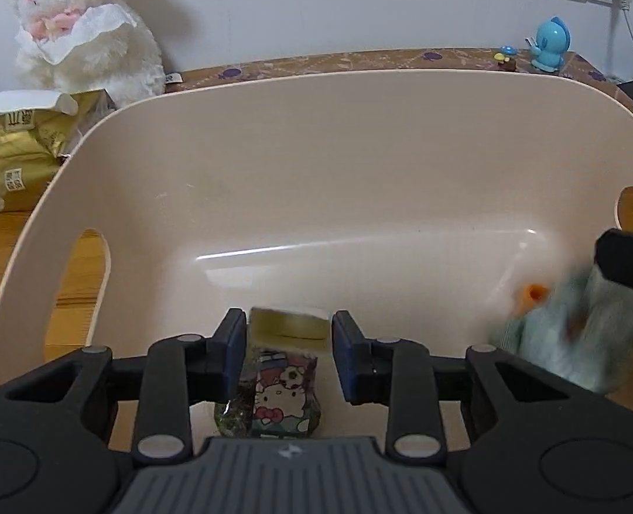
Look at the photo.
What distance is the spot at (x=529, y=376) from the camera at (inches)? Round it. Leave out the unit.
3
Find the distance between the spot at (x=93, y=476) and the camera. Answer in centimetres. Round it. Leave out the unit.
5
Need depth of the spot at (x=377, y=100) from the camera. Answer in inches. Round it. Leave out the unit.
9
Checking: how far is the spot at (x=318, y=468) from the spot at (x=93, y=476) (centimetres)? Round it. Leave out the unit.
3
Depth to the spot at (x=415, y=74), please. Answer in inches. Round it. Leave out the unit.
9
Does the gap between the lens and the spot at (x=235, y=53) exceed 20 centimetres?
Yes.
